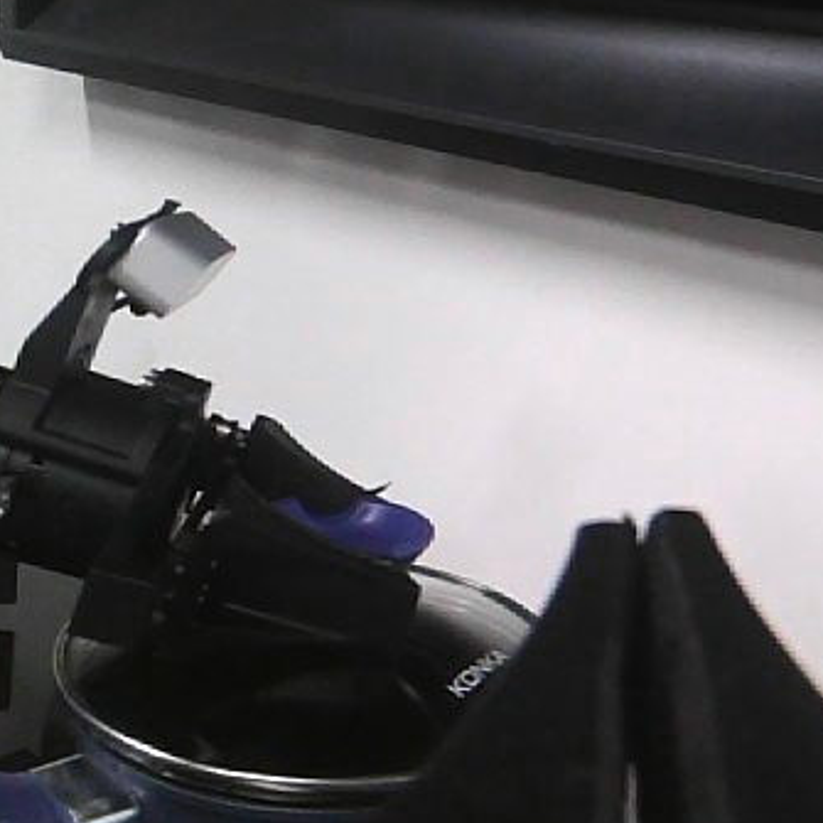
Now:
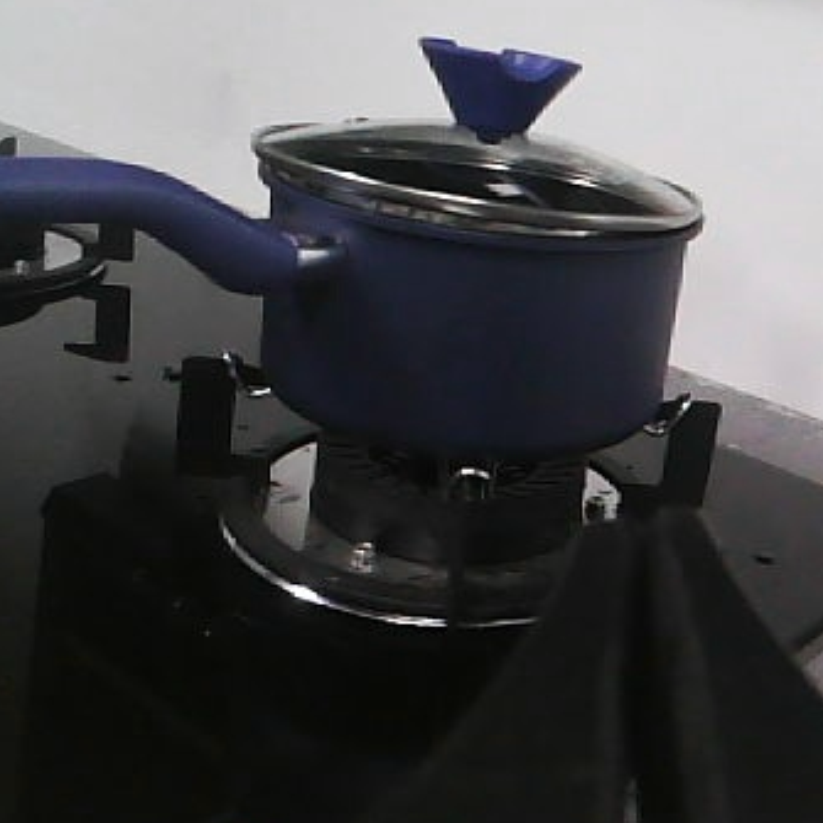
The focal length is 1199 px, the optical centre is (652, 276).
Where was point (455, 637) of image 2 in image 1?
out of view
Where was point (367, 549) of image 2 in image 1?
out of view
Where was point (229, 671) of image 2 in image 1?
out of view
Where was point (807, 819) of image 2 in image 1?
on the gripper
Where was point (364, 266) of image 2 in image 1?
out of view
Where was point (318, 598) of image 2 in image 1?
out of view
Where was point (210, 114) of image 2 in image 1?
hidden
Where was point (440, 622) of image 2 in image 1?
out of view
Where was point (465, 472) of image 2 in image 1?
out of view
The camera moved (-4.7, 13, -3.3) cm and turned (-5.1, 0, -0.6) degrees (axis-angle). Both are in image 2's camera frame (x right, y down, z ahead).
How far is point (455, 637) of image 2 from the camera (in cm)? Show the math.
In image 1: out of view, so can't triangulate
Estimated depth ≈ 41.2 cm
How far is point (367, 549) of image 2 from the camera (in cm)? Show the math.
In image 1: out of view, so can't triangulate
Estimated depth ≈ 43.8 cm
